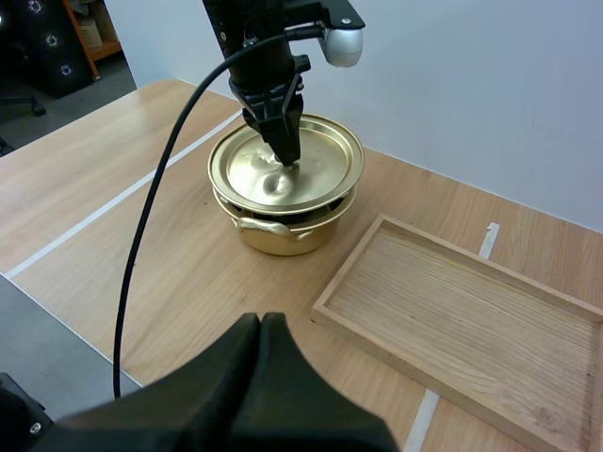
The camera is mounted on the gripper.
How far away from the viewer does the spot at pixel column 273, row 284 sit? -> 40.6 centimetres.
Of the two, the spot at pixel column 532, row 223 and the spot at pixel column 324, row 16, which is closest to the camera? -> The spot at pixel column 324, row 16.
Measure the spot at pixel column 532, row 223 to the spot at pixel column 300, row 63, straight line. -> 37.0 centimetres.
What is the depth separation between the spot at pixel column 300, row 63 and the spot at pixel column 548, row 138, the farther of the two? -> 11.1 centimetres.
